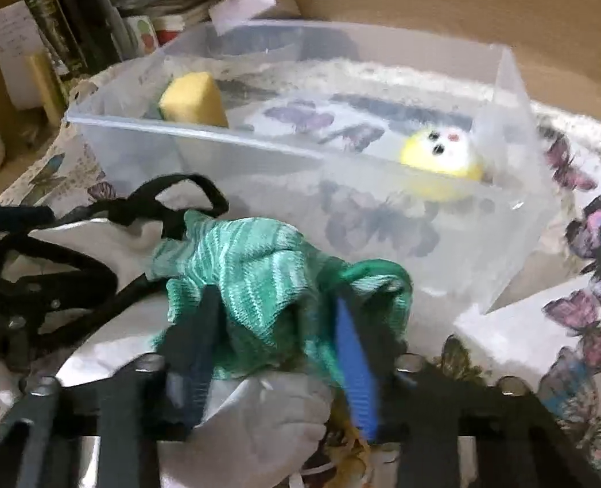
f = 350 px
How far is the spot at pixel [197, 38] from me, looking through this camera?
A. 25.7 cm
B. 10.1 cm
C. 16.1 cm
-> A
What is the range offset of the spot at pixel [34, 0] behind the spot at pixel [377, 230]?
A. 4.6 cm
B. 2.1 cm
-> A
Taking 38 cm as the threshold, is the spot at pixel [155, 167] beyond it from the camera?
A. No
B. Yes
-> A
How far would I have to move to get from the spot at pixel [505, 112] to the spot at pixel [297, 180] in a straight line?
A. 4.1 cm
B. 2.2 cm
C. 14.0 cm
D. 7.6 cm
-> C
Work out which of the spot at pixel [489, 196] and the spot at pixel [505, 112] is closer to the camera.
A. the spot at pixel [489, 196]
B. the spot at pixel [505, 112]
-> A
So how far away from us is the spot at pixel [297, 180] in this picture?
A. 14.4 cm
B. 3.2 cm
C. 6.8 cm
D. 1.5 cm
-> A
If you measured straight from the spot at pixel [155, 167] to the spot at pixel [489, 196] with a ruler, what would you get?
A. 28.0 cm
B. 9.5 cm
C. 16.3 cm
-> C
